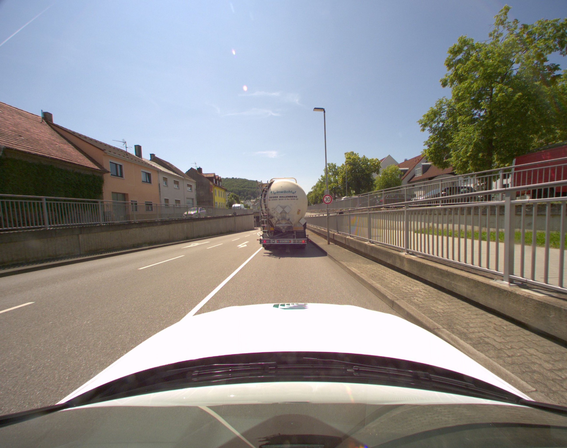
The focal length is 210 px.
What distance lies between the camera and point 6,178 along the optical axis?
1222cm

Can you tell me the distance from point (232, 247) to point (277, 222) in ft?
16.3

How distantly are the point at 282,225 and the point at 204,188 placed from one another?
46731 mm

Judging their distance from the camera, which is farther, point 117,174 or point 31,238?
point 117,174

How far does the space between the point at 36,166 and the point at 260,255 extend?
16414 mm

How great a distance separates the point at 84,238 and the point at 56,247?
1254 millimetres

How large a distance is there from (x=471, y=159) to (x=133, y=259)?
17258 mm

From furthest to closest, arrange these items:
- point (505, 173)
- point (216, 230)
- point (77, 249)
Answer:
1. point (216, 230)
2. point (77, 249)
3. point (505, 173)

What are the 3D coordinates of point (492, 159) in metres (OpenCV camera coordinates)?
(11.97, -3.64, 12.39)

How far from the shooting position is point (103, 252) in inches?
440

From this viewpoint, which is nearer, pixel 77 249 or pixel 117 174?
pixel 77 249

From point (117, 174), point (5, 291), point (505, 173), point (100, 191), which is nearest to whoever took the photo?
point (5, 291)

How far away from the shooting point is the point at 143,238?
14.3m

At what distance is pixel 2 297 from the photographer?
459cm

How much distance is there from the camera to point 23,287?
5.43 m

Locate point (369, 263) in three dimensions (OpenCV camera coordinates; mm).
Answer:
(2659, 1300, 6902)

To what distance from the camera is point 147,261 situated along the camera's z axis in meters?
8.79

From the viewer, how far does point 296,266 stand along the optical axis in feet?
24.6

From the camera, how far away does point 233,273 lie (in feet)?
21.6

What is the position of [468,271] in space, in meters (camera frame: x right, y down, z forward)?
(3.06, 0.82, 3.58)

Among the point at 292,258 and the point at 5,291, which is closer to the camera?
the point at 5,291

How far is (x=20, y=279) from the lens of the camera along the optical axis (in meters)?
6.27

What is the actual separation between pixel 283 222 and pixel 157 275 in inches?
219
